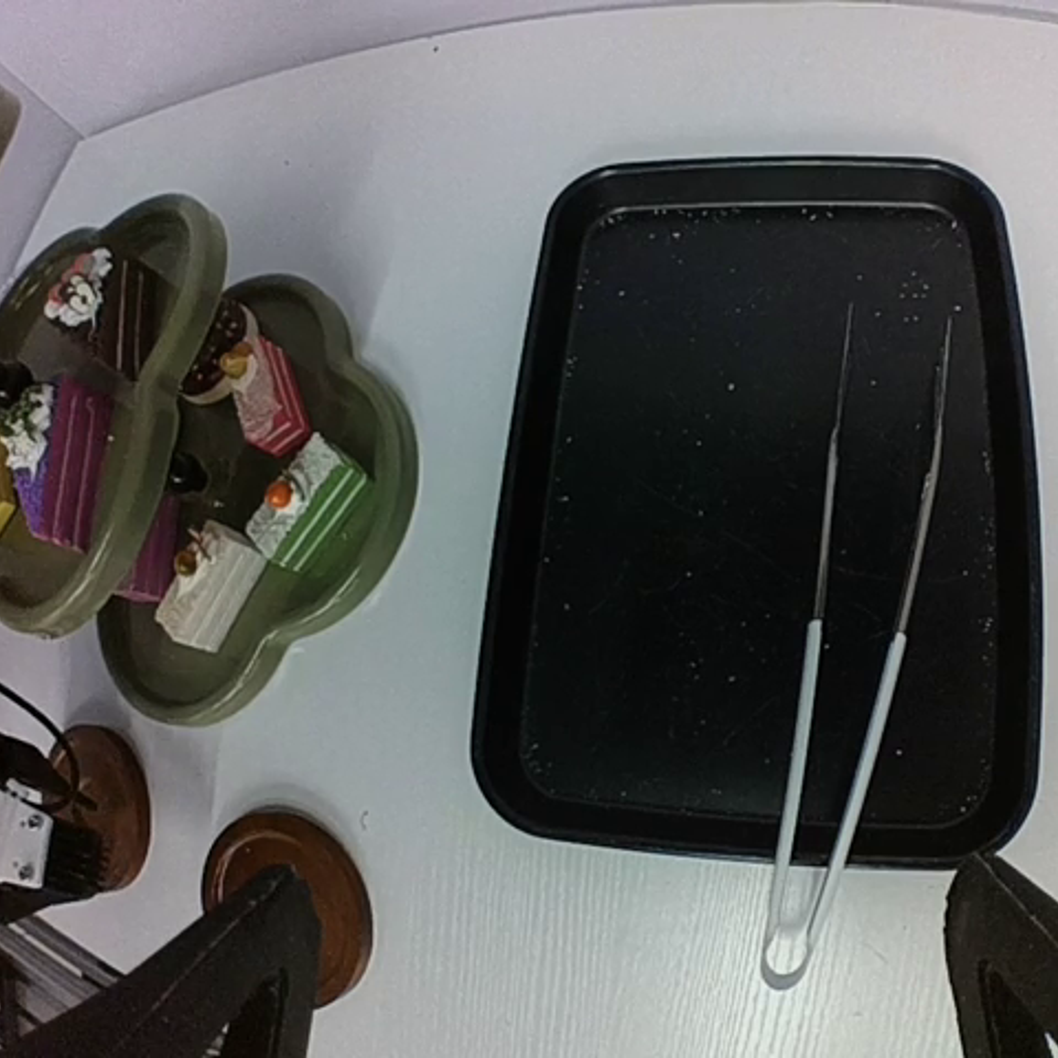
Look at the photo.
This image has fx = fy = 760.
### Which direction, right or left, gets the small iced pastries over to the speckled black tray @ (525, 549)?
Right

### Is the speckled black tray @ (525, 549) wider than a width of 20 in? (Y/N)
N

